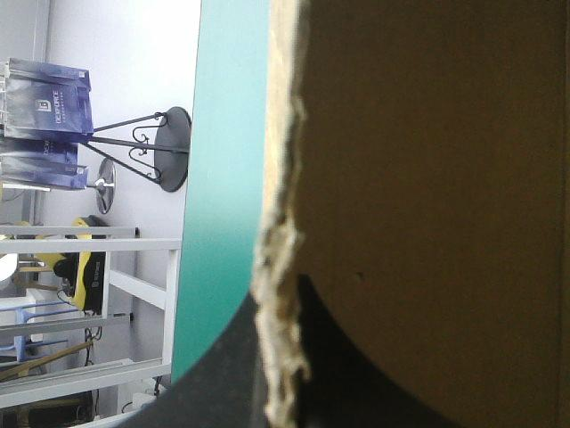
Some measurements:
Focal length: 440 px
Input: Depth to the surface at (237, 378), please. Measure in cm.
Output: 7.1
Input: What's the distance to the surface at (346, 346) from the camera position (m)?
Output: 0.082
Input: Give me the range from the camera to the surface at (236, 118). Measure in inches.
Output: 20.5
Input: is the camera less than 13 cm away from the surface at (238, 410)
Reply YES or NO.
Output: YES
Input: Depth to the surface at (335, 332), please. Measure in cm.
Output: 8.7
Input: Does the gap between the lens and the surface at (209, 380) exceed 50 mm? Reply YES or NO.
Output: YES
